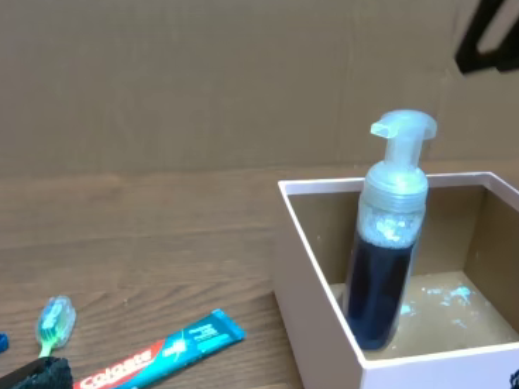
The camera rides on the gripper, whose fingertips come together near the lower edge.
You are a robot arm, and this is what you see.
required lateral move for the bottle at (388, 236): right
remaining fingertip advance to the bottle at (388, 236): 18.7 centimeters
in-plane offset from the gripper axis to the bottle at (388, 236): right 6.5 centimeters; down 6.3 centimeters
